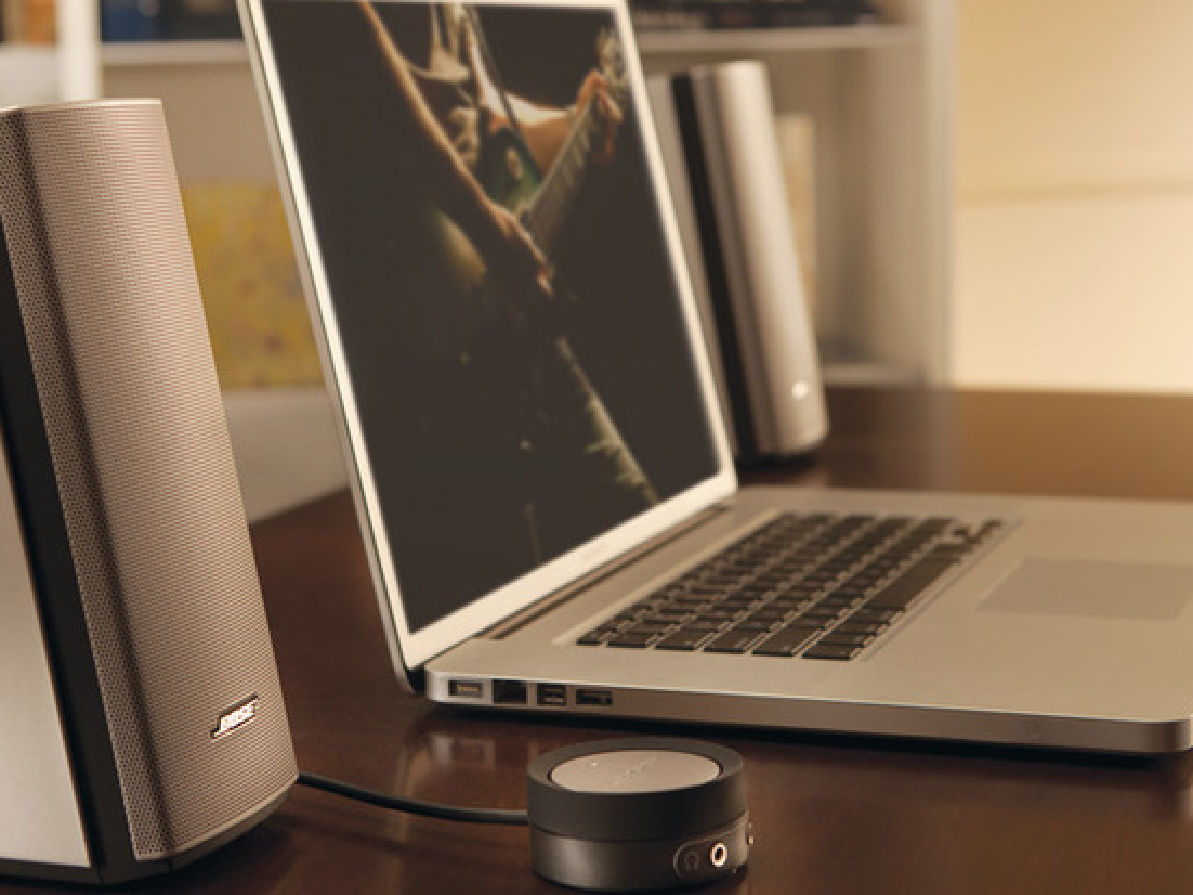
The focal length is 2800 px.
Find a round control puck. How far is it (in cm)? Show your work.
Position in the image: (637, 813)
Edge pixels: (529, 815), (748, 811)
Apparent size = √((748 − 529)² + (815 − 811)²) = 219 px
Actual size ≈ 6.8 cm
Depth = focal length × actual size ÷ apparent size = 2800 × 6.8 ÷ 219 = 86.9 cm
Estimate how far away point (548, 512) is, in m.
1.170
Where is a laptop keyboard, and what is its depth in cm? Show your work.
Position in the image: (800, 588)
Edge pixels: (579, 640), (999, 532)
Apparent size = √((999 − 579)² + (640 − 532)²) = 434 px
Actual size ≈ 17.7 cm
Depth = focal length × actual size ÷ apparent size = 2800 × 17.7 ÷ 434 = 114.2 cm
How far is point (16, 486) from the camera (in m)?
0.857
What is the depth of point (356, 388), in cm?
106.4
